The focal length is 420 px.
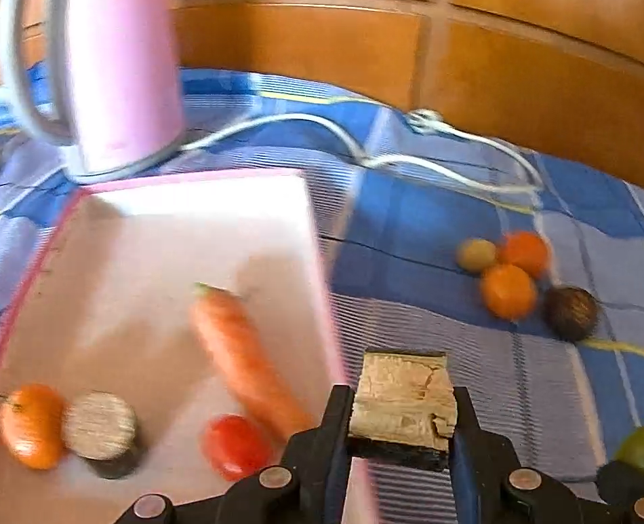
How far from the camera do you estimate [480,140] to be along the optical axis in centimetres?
44.3

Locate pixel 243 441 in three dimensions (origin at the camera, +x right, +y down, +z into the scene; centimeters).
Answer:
(-3.3, 7.0, 15.3)

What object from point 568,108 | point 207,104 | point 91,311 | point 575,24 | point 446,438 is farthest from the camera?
point 207,104

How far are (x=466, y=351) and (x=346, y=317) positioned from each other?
73 millimetres

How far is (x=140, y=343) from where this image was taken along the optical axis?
21.5 cm

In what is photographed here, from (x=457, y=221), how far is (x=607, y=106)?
310 mm

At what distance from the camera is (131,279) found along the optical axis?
0.254 meters

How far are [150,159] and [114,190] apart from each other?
80 mm

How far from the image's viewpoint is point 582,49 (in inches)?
14.95

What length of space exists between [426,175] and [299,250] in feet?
0.473

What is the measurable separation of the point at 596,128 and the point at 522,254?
12.52 inches

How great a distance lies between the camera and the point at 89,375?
0.195 meters

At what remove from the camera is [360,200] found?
333mm

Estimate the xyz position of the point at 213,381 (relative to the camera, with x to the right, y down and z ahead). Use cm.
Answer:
(-5.6, 5.8, 19.9)

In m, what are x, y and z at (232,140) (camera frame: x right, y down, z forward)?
(-0.094, -0.123, 0.410)

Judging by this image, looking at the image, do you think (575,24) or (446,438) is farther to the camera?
(575,24)

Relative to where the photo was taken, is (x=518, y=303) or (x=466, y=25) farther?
(x=466, y=25)

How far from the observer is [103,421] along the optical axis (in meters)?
0.150

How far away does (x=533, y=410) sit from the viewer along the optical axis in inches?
7.57

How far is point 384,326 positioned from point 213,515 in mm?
179

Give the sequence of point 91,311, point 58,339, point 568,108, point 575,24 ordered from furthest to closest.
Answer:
point 568,108 > point 575,24 > point 91,311 > point 58,339

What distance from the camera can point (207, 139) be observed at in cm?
41.1

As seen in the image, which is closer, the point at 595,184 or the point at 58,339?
the point at 58,339
